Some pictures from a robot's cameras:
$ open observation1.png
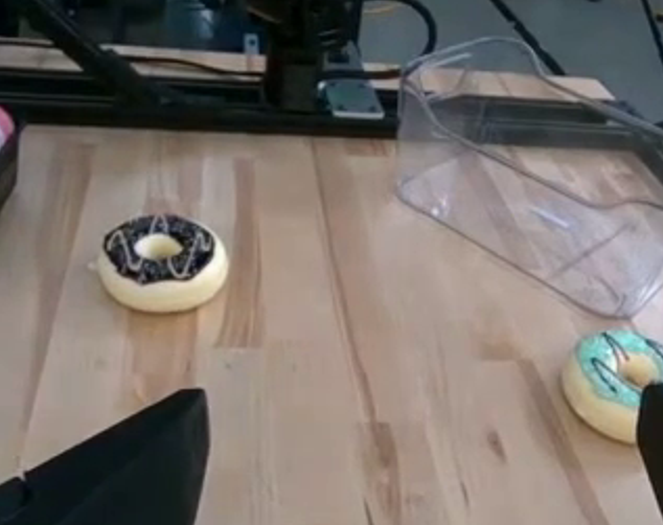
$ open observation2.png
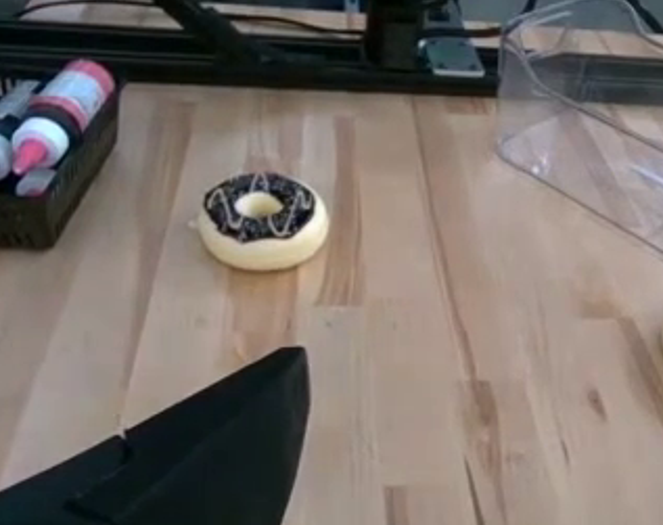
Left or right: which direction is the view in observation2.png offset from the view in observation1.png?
left

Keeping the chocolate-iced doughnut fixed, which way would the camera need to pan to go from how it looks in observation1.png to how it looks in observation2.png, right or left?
left

